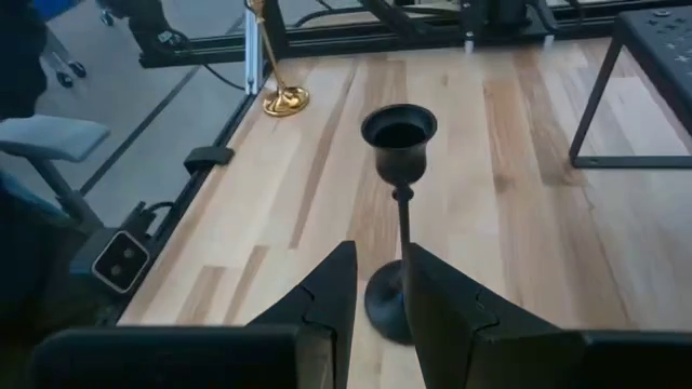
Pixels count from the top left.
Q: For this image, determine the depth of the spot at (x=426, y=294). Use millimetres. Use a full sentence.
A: The spot at (x=426, y=294) appears at a camera distance of 78 millimetres.
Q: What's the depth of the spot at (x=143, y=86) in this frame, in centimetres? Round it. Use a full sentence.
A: Relative to the camera, the spot at (x=143, y=86) sits at a depth of 267 centimetres.
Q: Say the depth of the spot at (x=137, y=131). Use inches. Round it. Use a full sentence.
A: In camera coordinates, the spot at (x=137, y=131) has a depth of 88 inches.
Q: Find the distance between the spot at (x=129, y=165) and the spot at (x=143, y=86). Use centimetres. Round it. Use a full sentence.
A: The segment joining the spot at (x=129, y=165) and the spot at (x=143, y=86) has a length of 100 centimetres.
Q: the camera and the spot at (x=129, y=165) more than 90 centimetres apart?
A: Yes
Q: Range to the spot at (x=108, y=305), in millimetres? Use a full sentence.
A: Along the camera's viewing axis, the spot at (x=108, y=305) is 313 millimetres out.
